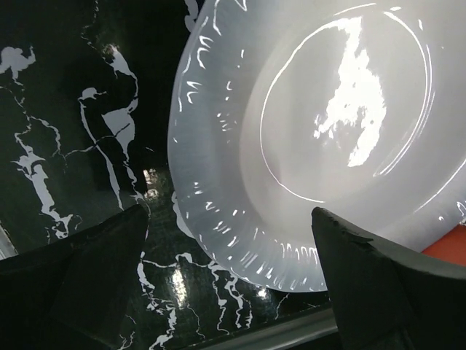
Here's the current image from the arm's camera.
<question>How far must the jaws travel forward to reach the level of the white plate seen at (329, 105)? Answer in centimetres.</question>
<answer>5.5cm ahead.</answer>
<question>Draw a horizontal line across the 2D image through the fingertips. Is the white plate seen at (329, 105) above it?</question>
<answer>Yes.</answer>
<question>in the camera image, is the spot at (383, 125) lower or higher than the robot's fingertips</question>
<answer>In the camera image, the spot at (383, 125) appears higher than the robot's fingertips.</answer>
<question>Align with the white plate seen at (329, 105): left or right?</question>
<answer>The answer is right.</answer>
